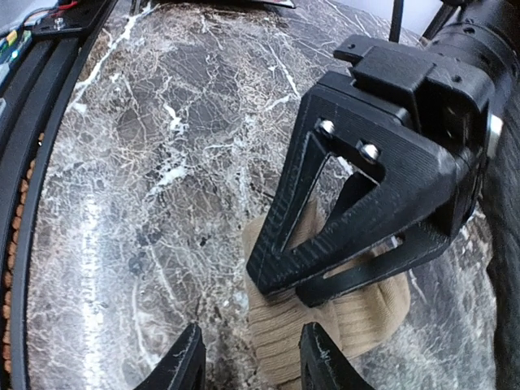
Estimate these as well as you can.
Still short of the tan ribbed sock at (x=361, y=318) after the jaws advance 7 cm straight ahead? Yes or no? -> no
I'm aiming for the tan ribbed sock at (x=361, y=318): left or right from here? -> right
